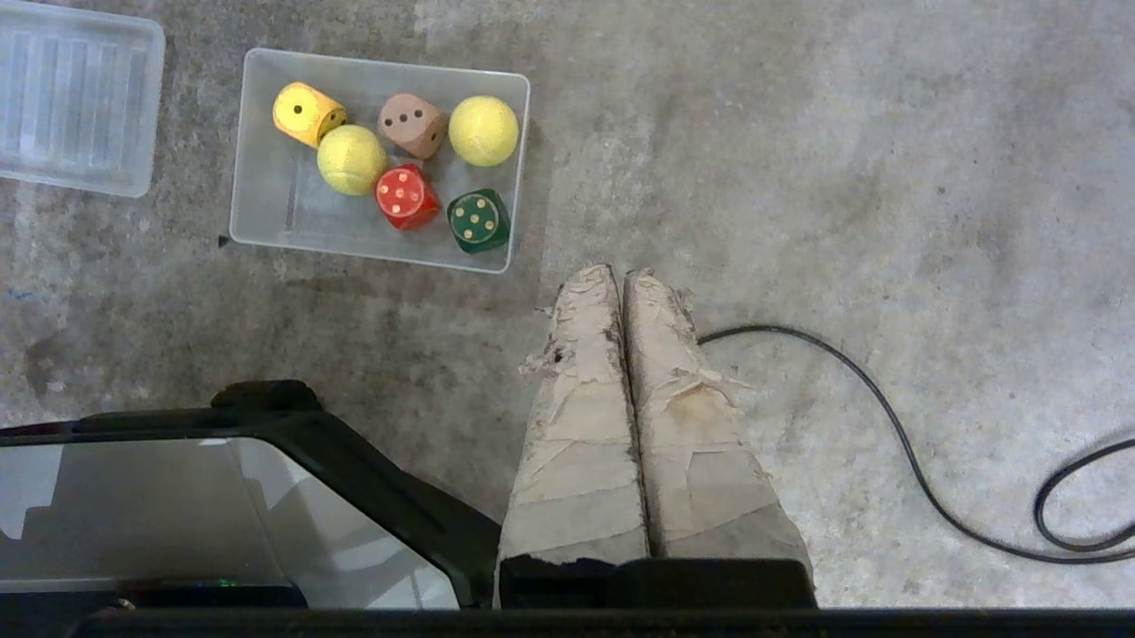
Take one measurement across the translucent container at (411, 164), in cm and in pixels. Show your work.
True span ≈ 29.4 cm
Opposite edges: (237, 147), (520, 175)
Span in the image = sqrt((520 - 237)^2 + (175 - 147)^2) = 284 px
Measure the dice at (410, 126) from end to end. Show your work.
True span ≈ 5.0 cm
Opposite edges: (398, 146), (427, 102)
Span in the image = sqrt((427 - 398)^2 + (146 - 102)^2) = 53 px
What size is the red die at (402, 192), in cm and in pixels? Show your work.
True span ≈ 5.8 cm
Opposite edges: (389, 170), (421, 224)
Span in the image = sqrt((421 - 389)^2 + (224 - 170)^2) = 63 px
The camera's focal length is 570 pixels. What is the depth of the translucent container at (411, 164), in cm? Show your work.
Distance = focal length * true span / span in the image = 570 * 29.4 / 284 = 59.0 cm
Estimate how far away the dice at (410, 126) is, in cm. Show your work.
Distance = focal length * true span / span in the image = 570 * 5.0 / 53 = 53.8 cm
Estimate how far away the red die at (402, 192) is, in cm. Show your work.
Distance = focal length * true span / span in the image = 570 * 5.8 / 63 = 52.5 cm
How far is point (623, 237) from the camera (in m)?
0.58
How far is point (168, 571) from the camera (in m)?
0.37
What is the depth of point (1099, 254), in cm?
56.7
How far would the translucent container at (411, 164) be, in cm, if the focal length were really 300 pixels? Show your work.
Distance = focal length * true span / span in the image = 300 * 29.4 / 284 = 31.1 cm
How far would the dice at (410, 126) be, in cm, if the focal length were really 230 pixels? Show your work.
Distance = focal length * true span / span in the image = 230 * 5.0 / 53 = 21.7 cm
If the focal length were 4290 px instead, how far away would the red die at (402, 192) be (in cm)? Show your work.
Distance = focal length * true span / span in the image = 4290 * 5.8 / 63 = 395.0 cm
